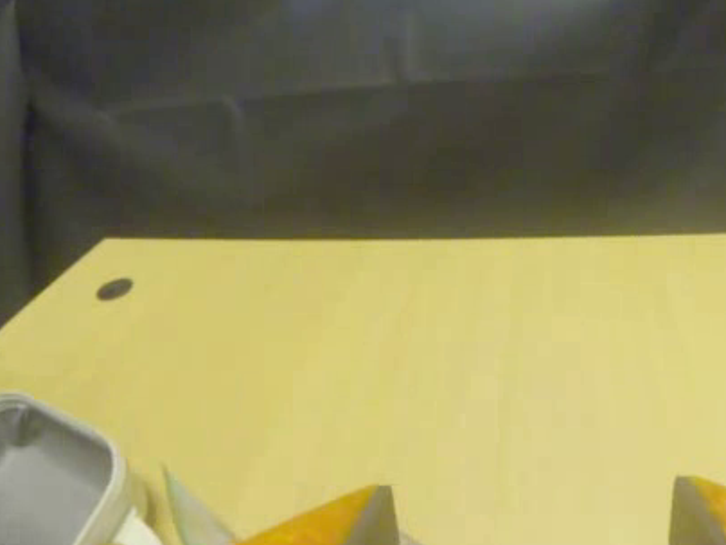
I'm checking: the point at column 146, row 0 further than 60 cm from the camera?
Yes
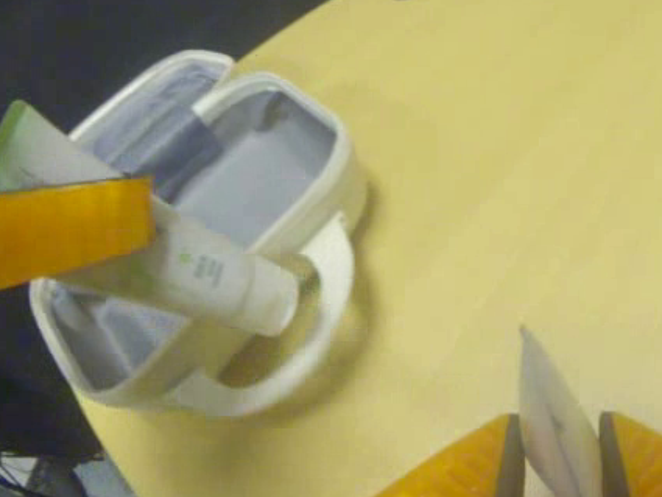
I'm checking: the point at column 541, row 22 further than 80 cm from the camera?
No
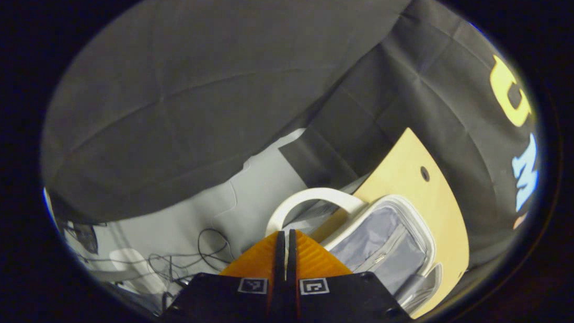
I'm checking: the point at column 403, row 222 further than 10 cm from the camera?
Yes
